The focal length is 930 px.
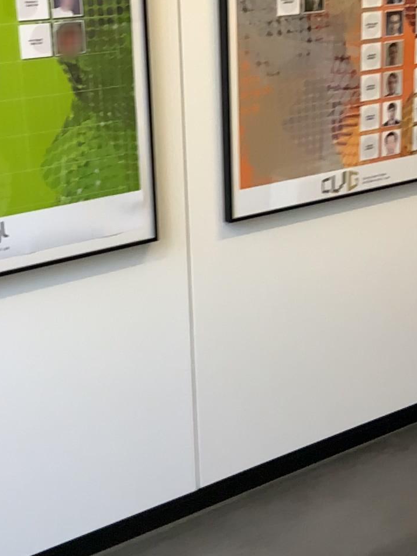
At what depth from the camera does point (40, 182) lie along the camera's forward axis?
2168 mm

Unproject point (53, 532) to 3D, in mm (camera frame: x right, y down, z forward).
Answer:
(-404, 658, 2515)

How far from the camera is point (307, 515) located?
2.72 m

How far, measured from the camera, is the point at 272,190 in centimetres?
259

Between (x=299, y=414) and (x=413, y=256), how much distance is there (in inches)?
24.4

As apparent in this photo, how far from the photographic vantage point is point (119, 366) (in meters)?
2.48

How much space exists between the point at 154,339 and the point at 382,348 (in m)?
0.88

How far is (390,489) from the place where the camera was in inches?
112

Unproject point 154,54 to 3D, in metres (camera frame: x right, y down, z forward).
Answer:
(-0.13, -0.55, 2.27)

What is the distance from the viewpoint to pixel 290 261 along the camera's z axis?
2725 mm

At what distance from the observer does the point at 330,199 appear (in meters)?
2.74

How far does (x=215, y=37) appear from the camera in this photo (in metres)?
2.36

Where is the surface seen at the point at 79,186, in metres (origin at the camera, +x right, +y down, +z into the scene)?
(-0.31, -0.22, 2.23)

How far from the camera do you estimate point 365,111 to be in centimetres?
270
